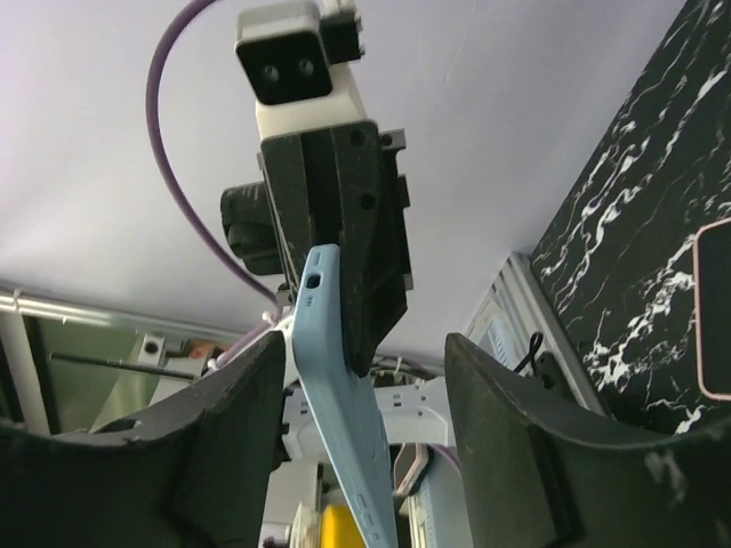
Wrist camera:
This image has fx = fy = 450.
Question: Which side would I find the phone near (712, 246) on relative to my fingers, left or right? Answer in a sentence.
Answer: The phone near (712, 246) is positioned to the gripper's right.

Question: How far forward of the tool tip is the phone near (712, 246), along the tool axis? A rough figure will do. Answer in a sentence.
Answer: Only counting the approach direction, the phone near (712, 246) is forward of the fingertip plane by 7 in.

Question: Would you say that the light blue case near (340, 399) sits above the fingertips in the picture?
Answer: No.

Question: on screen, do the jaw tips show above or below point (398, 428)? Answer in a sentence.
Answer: The jaw tips appear above point (398, 428) in the frame.

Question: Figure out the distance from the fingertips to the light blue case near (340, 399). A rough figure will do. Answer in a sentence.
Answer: The light blue case is located 1 in from the end effector's fingertips.

